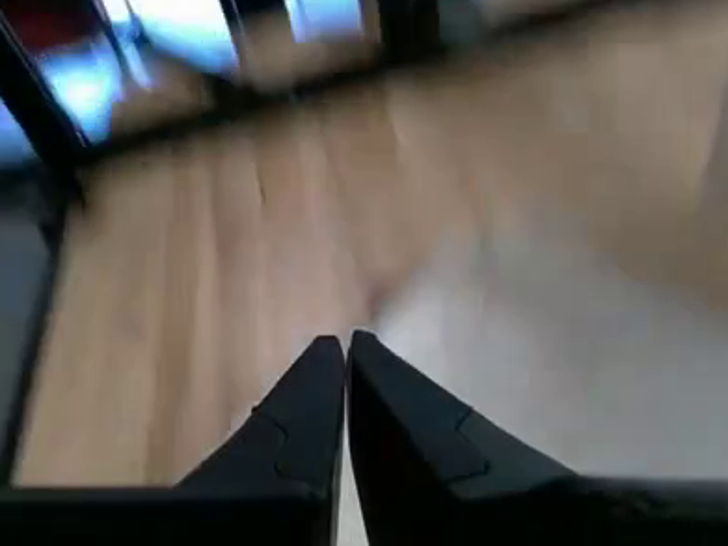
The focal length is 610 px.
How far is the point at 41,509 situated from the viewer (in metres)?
0.032

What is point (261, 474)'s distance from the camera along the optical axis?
59 millimetres

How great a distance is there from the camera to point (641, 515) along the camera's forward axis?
36 mm

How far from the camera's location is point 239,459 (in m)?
0.062

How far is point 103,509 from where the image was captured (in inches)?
1.27

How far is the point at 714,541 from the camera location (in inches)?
1.47

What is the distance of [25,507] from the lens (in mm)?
32

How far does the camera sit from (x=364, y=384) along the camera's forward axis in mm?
87
